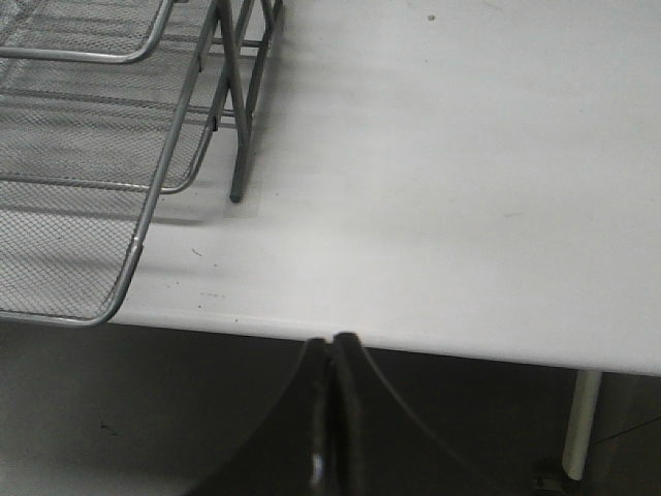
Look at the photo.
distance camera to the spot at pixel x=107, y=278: 41.6 centimetres.
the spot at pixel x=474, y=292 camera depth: 40.7 centimetres.
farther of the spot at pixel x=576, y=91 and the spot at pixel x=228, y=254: The spot at pixel x=576, y=91.
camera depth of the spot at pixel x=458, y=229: 43.8 centimetres.
